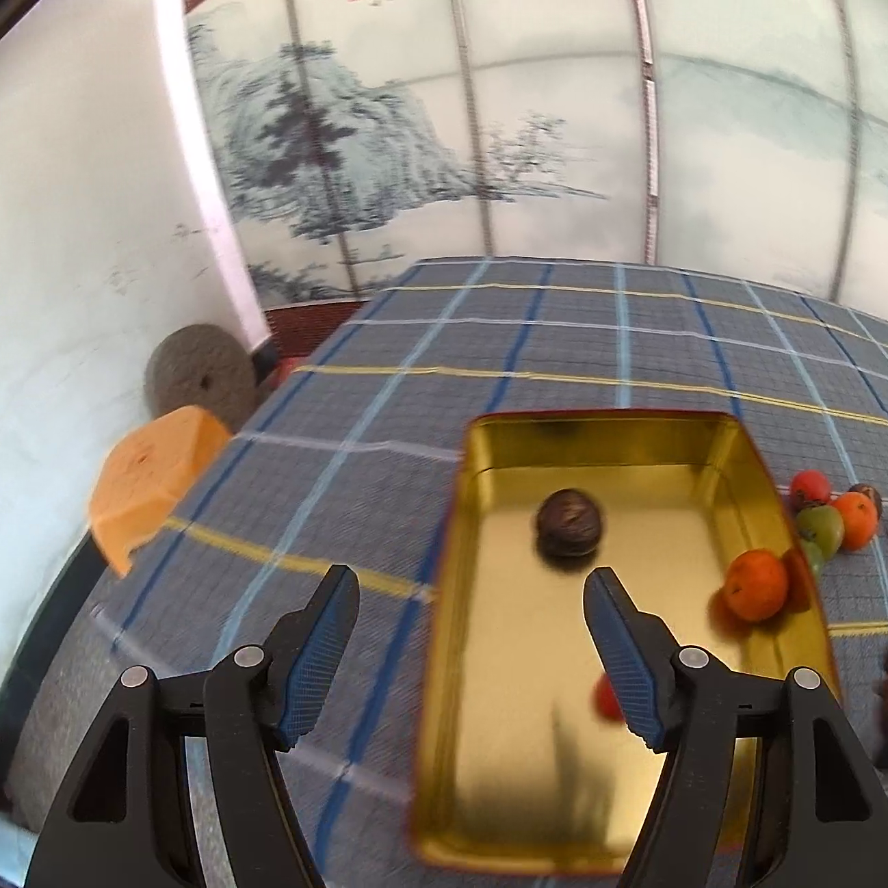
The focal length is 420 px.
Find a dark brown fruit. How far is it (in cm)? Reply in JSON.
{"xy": [568, 518], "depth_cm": 22.0}
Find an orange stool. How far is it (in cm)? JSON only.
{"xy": [157, 460], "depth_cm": 62.8}
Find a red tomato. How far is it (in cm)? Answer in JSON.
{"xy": [605, 707], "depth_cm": 16.8}
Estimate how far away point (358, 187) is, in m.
1.069
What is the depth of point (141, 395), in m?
1.143
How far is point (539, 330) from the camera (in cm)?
42.6
